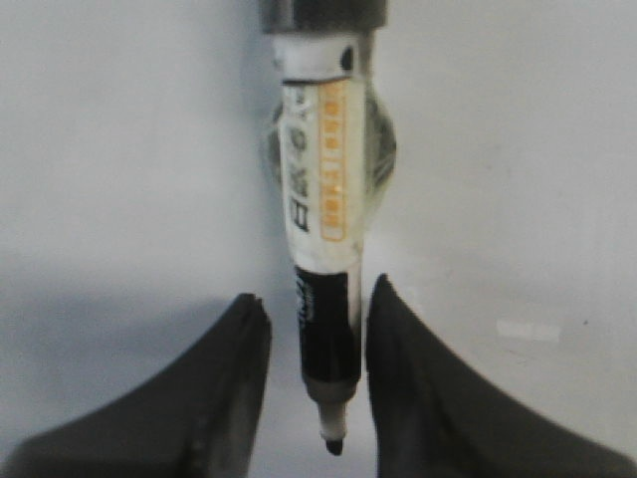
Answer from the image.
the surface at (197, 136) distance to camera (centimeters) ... 12.2
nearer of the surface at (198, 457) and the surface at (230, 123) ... surface at (198, 457)
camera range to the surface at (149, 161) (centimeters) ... 12.6
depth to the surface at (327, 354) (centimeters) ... 10.8
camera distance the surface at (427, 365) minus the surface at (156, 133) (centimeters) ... -3.7
